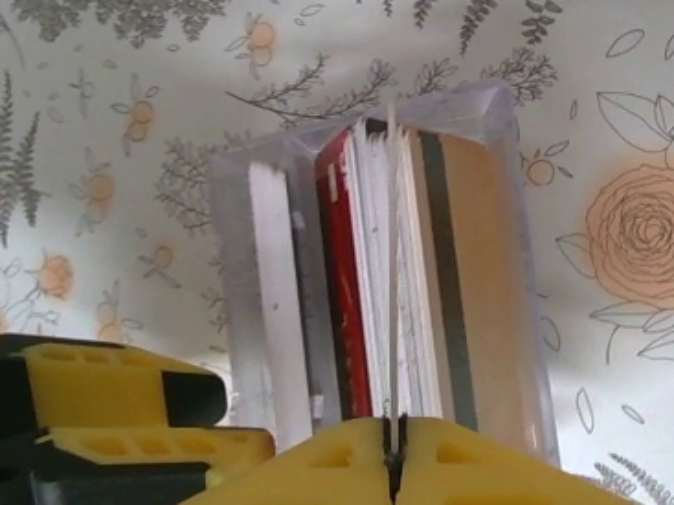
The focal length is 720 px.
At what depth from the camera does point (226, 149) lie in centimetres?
27.0

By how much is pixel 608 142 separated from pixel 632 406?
3.10 inches

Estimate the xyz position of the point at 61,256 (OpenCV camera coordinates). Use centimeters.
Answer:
(-11.6, 0.1, 31.2)

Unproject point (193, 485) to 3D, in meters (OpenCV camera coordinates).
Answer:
(-0.032, 0.053, 0.172)

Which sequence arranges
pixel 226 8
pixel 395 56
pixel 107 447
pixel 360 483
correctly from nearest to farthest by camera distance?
pixel 360 483
pixel 107 447
pixel 395 56
pixel 226 8

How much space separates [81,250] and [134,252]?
29 mm

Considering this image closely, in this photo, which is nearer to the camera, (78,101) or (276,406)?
(276,406)

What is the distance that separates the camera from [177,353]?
286 mm

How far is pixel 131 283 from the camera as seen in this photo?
29.5cm

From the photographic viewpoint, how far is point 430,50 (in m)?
0.23

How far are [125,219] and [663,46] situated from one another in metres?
0.21

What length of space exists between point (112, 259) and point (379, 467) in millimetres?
241

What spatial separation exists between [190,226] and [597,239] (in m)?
0.15

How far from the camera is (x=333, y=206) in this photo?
0.19 metres

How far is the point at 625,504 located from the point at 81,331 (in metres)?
0.27

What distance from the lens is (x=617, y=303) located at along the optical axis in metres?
0.21

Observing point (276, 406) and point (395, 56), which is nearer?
point (276, 406)

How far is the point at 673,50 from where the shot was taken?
20.0 centimetres

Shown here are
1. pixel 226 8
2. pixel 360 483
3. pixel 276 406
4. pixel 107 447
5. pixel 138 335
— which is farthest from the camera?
pixel 138 335

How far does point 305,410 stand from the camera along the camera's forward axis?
0.20 meters

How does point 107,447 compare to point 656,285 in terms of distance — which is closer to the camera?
point 107,447

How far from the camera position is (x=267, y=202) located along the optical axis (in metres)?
0.20

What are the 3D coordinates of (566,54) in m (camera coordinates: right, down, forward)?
(0.071, -0.061, 0.213)
